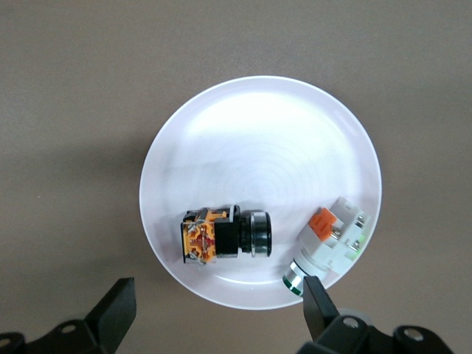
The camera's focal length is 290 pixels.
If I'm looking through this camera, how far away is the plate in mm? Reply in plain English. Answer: 225mm or so.
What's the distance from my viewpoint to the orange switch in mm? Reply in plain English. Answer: Close to 208mm.
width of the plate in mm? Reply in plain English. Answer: It's about 184mm across.
